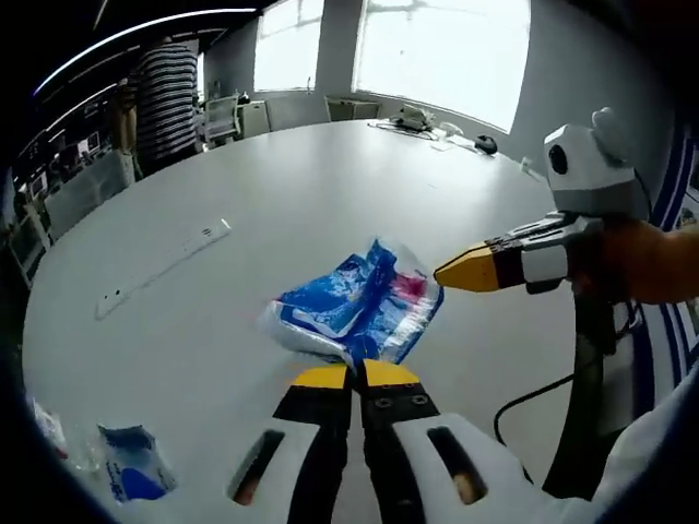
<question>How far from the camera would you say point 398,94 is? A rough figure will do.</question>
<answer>1903 millimeters</answer>
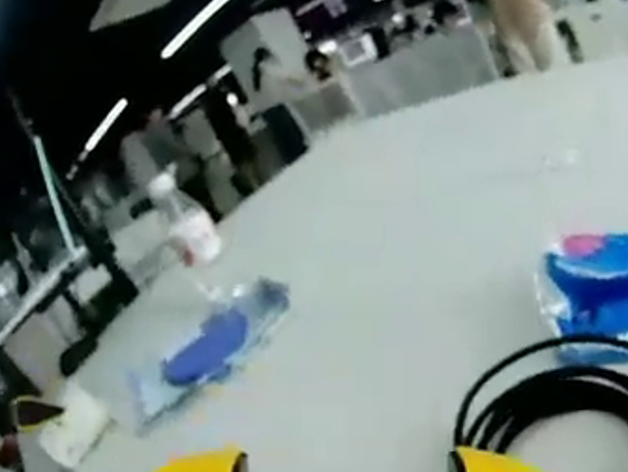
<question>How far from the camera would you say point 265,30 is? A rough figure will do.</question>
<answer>4210 millimeters</answer>
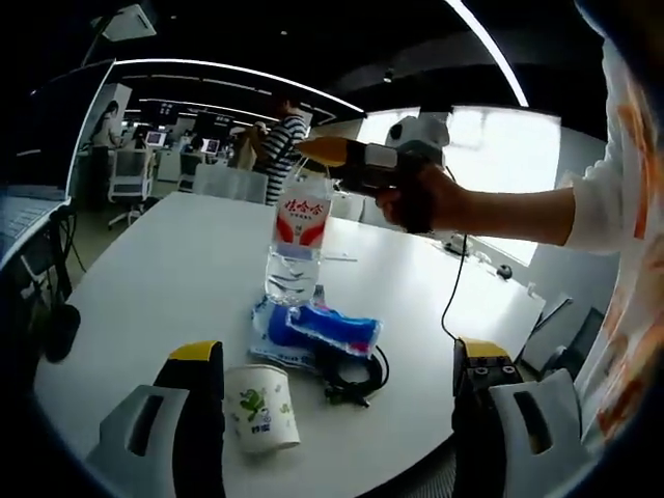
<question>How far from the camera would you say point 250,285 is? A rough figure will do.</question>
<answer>408 millimeters</answer>
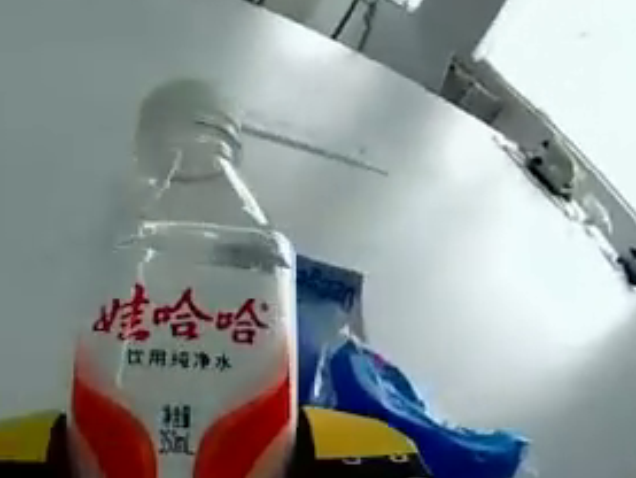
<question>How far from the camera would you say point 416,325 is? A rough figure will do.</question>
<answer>397 millimeters</answer>
